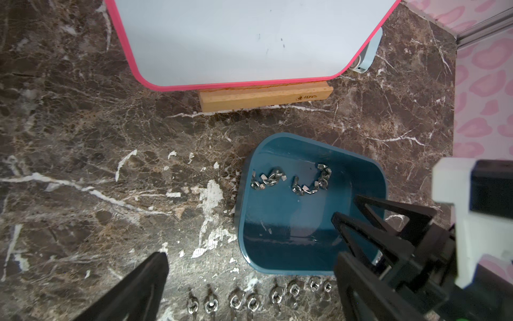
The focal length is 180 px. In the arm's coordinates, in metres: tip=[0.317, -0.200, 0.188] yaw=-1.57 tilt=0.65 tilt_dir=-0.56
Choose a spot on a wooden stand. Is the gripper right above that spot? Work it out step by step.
Wooden stand: at (255, 96)
Spot straight below the gripper: (205, 206)
Offset right in the picture: about 0.049 m
Offset up in the picture: about 0.132 m
Picture right, in the arm's axes = (cos(yaw), sin(yaw)) = (cos(-1.57), sin(-1.57)) = (0.001, -1.000)
Picture up, in the arm's axes = (-sin(yaw), cos(yaw)) = (1.000, 0.001)
Move = offset right * picture right + offset up * picture up = 0.049 * (0.001, -1.000) + 0.132 * (1.000, 0.001) = (0.132, -0.049) m
New position = tip + move = (0.317, -0.200) + (0.132, -0.049) = (0.449, -0.249) m
Distance to move = sqrt(0.132^2 + (-0.049)^2) = 0.141 m
Lined up (within 0.02 m)? 0.141 >= 0.02, so no
